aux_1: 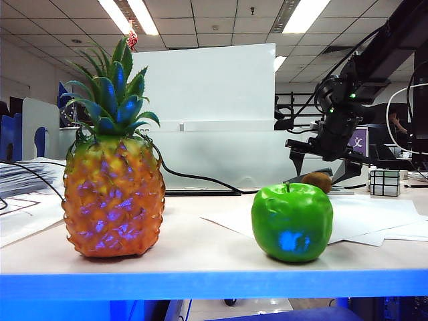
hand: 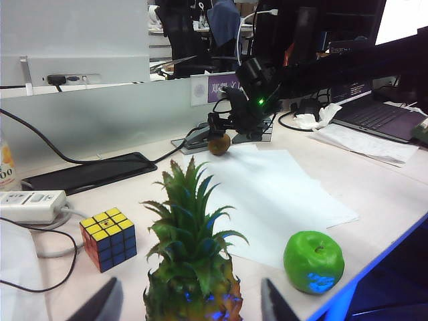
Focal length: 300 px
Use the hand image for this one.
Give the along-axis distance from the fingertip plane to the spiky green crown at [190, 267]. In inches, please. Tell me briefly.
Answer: Around 4.8 in forward.
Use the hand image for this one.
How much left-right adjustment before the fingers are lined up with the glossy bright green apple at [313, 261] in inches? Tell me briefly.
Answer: 5.1 in right, approximately.
